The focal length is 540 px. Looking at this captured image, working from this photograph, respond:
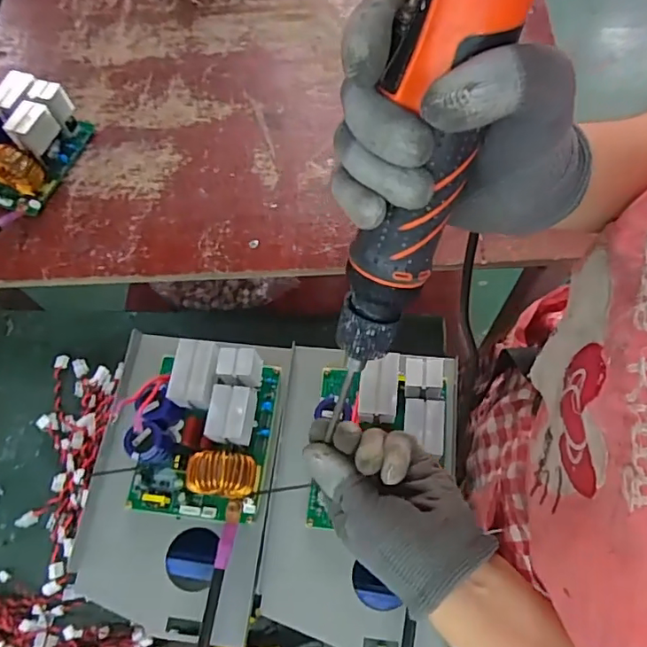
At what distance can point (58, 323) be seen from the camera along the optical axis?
678 mm

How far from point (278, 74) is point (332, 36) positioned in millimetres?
93

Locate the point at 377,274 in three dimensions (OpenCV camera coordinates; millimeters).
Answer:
(25, -23, 252)

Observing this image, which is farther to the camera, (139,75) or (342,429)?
(139,75)

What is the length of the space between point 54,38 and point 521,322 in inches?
29.83

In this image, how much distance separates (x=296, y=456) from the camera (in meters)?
0.503

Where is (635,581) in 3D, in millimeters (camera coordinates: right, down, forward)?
(118, 97, 195)

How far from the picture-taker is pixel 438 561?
29.2cm

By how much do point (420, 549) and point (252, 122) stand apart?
0.582 metres

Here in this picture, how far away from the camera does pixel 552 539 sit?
0.277 meters

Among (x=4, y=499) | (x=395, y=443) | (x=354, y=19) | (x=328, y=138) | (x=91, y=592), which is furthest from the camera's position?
(x=328, y=138)

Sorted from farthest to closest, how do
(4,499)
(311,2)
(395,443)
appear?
(311,2), (4,499), (395,443)

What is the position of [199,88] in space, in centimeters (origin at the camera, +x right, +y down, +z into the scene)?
(-16.5, -31.4, 73.1)

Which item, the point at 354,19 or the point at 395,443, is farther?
the point at 395,443

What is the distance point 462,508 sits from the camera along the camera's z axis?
1.040ft

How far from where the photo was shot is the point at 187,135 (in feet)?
2.290

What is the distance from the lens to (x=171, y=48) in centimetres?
76.6

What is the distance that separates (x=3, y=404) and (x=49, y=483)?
0.382 feet

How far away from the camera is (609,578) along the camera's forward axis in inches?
8.45

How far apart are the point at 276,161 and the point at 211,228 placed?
0.401 ft

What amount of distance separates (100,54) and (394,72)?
2.369 feet

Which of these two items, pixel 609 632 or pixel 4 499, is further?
pixel 4 499

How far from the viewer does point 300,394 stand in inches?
20.78
